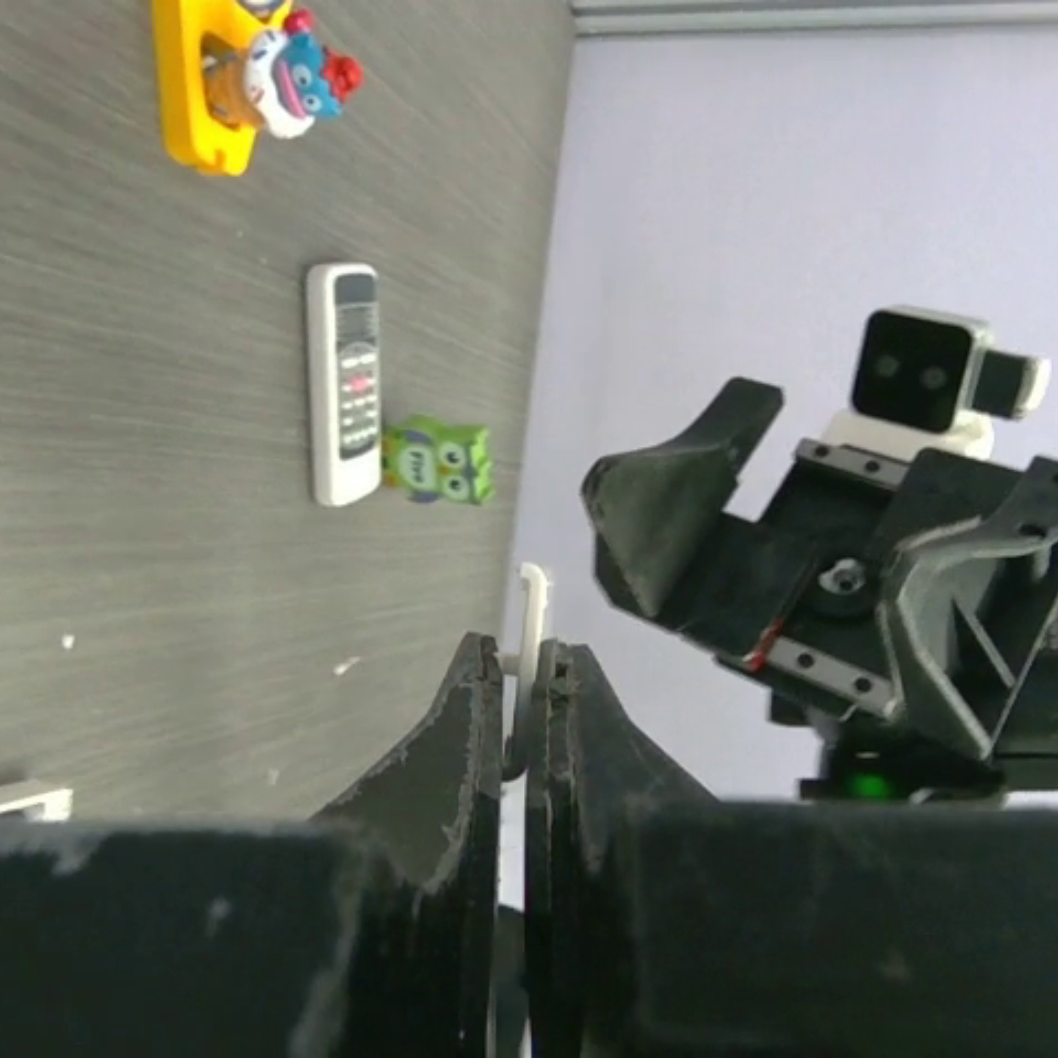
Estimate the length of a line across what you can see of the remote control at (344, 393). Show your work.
Real span ≈ 13.5 cm
Edges: (341, 263), (347, 503)
Span in pixels = √((347 - 341)² + (503 - 263)²) = 240 px
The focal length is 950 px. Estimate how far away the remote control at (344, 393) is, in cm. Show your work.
Distance from the camera = focal length × real span / span in pixels = 950 × 13.5 / 240 = 53.4 cm
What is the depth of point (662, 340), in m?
0.875
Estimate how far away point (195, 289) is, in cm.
42.8
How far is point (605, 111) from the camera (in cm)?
89.6
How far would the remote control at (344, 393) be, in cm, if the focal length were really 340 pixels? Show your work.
Distance from the camera = focal length × real span / span in pixels = 340 × 13.5 / 240 = 19.1 cm
